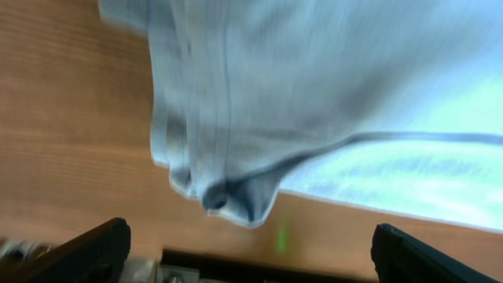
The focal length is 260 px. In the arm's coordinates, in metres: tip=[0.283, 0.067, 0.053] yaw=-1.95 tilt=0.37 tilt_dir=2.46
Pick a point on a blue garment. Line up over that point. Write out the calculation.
Blue garment: at (295, 79)
Spot straight below the gripper: (264, 118)
Offset right in the picture ≈ 0.013 m
Offset up in the picture ≈ 0.026 m
Picture right, in the arm's axes = (cos(yaw), sin(yaw)) = (cos(-1.95), sin(-1.95)) = (-0.370, -0.929)
Picture up, in the arm's axes = (-sin(yaw), cos(yaw)) = (0.929, -0.370)
Move = offset right × picture right + offset up × picture up = 0.013 × (-0.370, -0.929) + 0.026 × (0.929, -0.370) = (0.019, -0.022) m
Goal = tip + move = (0.283, 0.067) + (0.019, -0.022) = (0.302, 0.045) m
Distance to move = √(0.019² + (-0.022)²) = 0.029 m
Lined up to begin with (within 0.02 m)? 0.029 ≥ 0.02, so no
